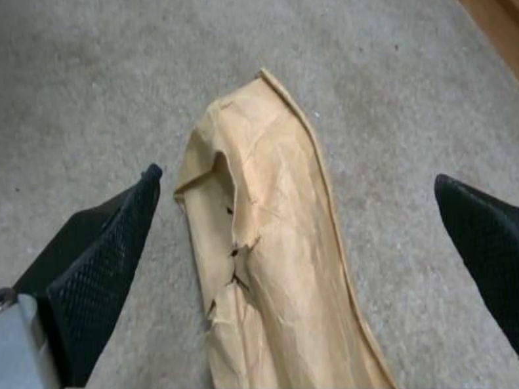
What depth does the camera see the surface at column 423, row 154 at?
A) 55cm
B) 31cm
B

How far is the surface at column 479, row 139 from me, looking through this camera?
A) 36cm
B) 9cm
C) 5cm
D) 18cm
A

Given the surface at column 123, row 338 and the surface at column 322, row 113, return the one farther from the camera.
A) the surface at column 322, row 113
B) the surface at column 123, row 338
A

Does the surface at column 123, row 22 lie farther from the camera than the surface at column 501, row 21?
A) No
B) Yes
A

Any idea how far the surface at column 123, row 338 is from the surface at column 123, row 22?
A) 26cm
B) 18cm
B

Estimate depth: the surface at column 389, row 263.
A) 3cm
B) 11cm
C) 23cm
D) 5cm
C

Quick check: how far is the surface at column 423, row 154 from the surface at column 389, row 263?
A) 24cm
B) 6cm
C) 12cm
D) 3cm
C

